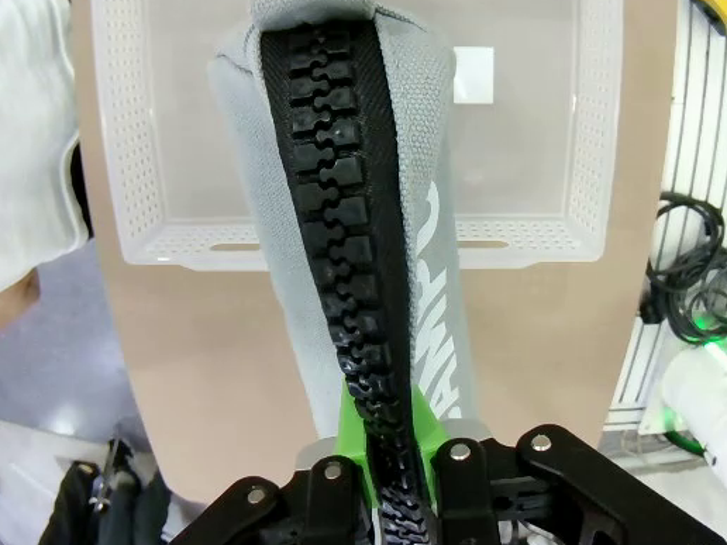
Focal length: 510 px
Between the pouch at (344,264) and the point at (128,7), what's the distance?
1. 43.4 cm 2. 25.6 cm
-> 1
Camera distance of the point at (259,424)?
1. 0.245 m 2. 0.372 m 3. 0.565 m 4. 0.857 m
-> 3
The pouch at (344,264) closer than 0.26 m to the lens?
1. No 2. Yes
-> 2
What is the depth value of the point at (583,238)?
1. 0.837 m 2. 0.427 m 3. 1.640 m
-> 2
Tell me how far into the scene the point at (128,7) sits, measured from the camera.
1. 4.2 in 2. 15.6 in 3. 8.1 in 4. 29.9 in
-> 2
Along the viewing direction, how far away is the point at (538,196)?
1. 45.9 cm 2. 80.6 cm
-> 1
